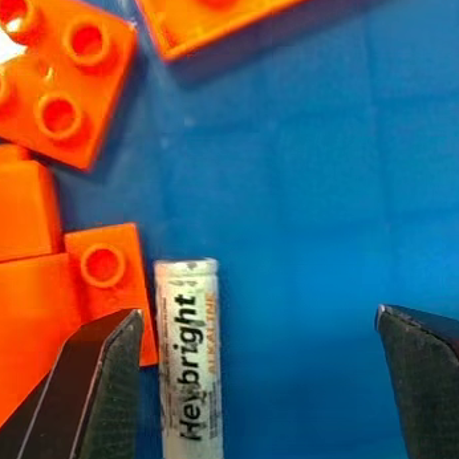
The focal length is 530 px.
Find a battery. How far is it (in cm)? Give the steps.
Location: (185, 284)
Opposite edges: (159, 370), (218, 367)
Apparent size = sqrt((218 - 159)^2 + (370 - 367)^2) = 59 px
True size ≈ 1.3 cm
Depth = focal length * true size / apparent size = 530 * 1.3 / 59 = 11.7 cm
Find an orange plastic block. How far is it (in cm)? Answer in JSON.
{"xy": [44, 69], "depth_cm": 10.4}
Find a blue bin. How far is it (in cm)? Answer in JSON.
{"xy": [397, 141], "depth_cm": 12.3}
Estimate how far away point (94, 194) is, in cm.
11.4
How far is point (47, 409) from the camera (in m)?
0.07
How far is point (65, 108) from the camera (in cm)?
10.5
